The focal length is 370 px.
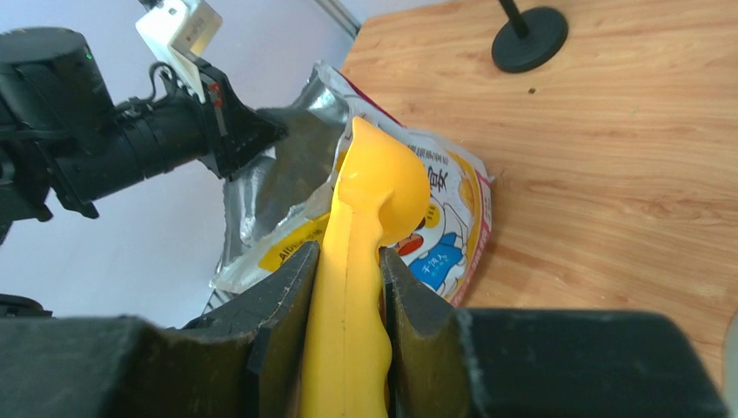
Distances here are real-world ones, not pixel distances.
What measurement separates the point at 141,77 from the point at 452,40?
58.4cm

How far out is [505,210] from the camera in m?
0.49

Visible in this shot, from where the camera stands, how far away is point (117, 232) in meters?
0.73

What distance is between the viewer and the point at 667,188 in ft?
1.25

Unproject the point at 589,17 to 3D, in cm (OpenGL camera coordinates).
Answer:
(31.3, 26.4, -51.6)

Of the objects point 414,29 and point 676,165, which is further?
point 414,29

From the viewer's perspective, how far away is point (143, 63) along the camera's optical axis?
69.5 centimetres

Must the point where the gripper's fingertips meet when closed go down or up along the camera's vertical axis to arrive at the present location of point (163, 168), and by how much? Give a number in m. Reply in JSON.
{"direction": "up", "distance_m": 0.050}

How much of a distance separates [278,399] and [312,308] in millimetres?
32

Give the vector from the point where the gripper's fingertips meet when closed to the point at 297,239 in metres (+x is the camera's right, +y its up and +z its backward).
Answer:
(-0.050, -0.008, -0.157)

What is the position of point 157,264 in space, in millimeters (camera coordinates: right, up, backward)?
(-446, -123, -796)

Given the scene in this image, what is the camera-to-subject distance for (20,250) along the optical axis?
2.110ft

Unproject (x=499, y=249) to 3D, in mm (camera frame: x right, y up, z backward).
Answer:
(172, -54, -475)

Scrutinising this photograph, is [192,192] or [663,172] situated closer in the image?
[663,172]

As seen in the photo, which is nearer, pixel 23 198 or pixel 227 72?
pixel 23 198

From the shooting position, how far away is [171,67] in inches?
11.43

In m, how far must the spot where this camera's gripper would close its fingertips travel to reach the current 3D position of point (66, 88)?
0.23

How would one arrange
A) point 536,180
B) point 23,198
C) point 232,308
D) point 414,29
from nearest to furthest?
point 232,308
point 23,198
point 536,180
point 414,29

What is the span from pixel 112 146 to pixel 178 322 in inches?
27.39

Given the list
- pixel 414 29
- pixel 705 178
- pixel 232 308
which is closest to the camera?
pixel 232 308

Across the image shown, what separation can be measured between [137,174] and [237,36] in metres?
0.60

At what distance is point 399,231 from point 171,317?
84.1 centimetres

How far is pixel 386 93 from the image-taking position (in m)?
0.75

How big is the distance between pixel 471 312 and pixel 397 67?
78.6 centimetres

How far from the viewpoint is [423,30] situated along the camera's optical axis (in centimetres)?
75.0

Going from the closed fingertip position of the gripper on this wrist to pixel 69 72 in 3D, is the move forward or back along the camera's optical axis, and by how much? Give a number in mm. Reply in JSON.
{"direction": "forward", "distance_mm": 86}

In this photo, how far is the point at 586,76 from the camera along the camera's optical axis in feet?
1.59
